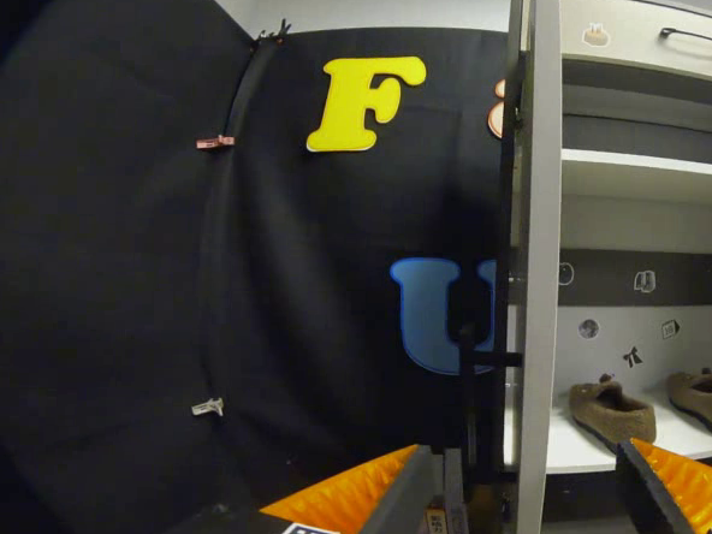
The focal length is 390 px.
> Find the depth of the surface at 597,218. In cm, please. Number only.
63.1
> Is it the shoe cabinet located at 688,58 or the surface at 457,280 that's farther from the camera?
surface at 457,280
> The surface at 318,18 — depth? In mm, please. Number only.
1084
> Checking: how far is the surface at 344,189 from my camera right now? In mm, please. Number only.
1017
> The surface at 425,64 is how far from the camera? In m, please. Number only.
0.995
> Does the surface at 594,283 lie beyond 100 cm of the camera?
No.
